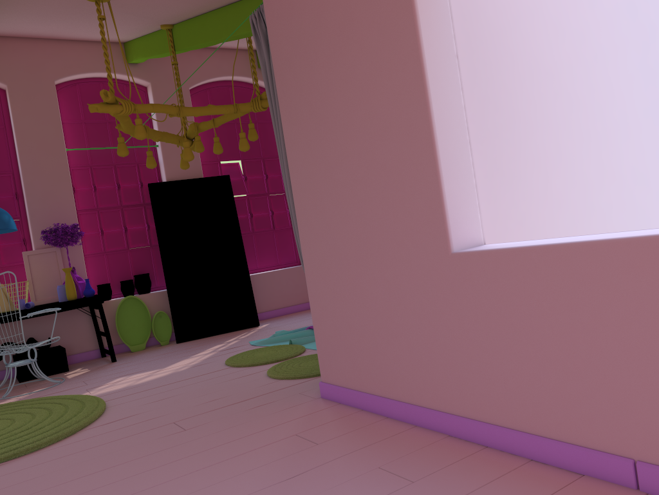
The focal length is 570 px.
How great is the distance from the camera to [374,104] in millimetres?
3044

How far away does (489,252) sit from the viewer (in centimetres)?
253

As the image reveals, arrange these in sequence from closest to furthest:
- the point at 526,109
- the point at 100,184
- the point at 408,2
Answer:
1. the point at 408,2
2. the point at 526,109
3. the point at 100,184

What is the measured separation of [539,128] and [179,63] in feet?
20.6

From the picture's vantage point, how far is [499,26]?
3.13m

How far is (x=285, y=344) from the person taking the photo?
6075 mm

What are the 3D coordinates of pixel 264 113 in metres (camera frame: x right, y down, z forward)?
(-1.04, -2.24, 9.13)

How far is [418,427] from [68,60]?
672 centimetres

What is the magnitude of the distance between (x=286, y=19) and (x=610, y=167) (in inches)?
89.2

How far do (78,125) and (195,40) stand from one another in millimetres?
2786

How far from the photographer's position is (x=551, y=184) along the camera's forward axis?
10.8 ft

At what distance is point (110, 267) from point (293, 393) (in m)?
4.55

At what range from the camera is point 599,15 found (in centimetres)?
366

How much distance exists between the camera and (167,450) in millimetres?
3332

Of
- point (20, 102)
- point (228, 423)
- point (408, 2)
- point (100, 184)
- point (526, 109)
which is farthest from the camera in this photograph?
point (100, 184)

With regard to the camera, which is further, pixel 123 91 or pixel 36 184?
pixel 123 91

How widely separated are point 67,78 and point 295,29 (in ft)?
16.8

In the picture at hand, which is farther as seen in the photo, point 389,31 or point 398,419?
point 398,419

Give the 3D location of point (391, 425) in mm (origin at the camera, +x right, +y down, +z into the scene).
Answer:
(347, 953, 3185)

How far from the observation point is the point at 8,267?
7.08 metres

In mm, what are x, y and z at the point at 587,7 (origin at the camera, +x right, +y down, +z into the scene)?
(1627, -1551, 3593)

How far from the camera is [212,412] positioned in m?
4.00

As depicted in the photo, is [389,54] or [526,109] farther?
[526,109]
